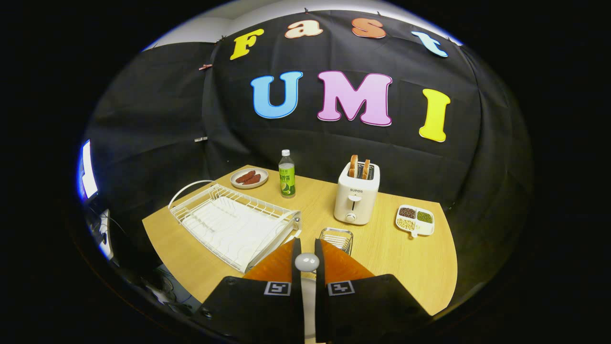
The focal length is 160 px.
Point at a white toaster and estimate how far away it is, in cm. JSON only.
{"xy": [357, 190], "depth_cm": 41.1}
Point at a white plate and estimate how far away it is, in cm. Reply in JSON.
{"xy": [245, 171], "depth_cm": 76.8}
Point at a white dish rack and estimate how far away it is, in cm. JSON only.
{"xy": [238, 225], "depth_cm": 44.3}
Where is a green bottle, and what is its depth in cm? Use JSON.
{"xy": [287, 165], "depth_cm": 54.5}
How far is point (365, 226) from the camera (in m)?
0.464
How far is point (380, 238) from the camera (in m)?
0.406
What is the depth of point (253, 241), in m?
0.387
